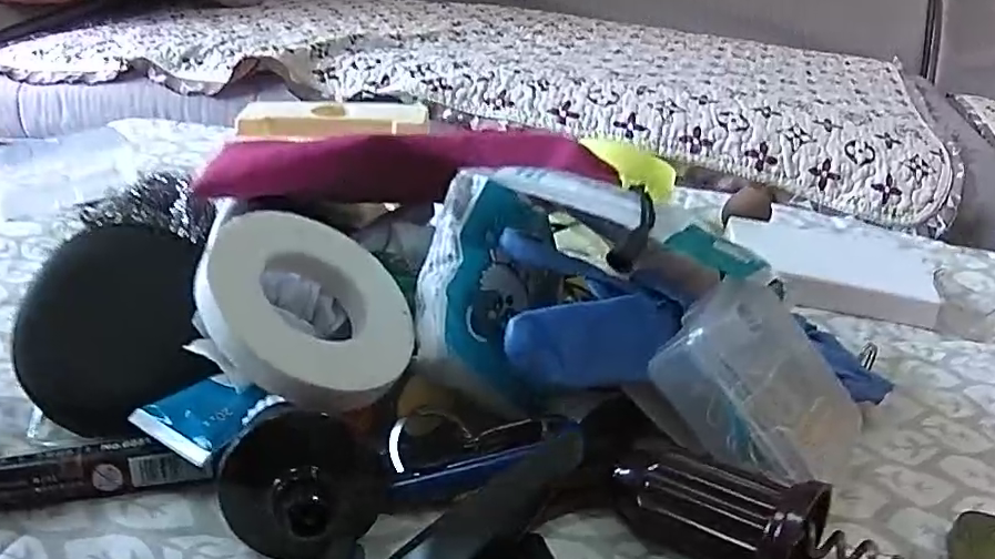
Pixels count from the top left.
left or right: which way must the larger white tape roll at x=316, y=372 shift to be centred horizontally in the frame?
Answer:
Right.
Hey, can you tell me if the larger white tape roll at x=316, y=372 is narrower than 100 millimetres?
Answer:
Yes.
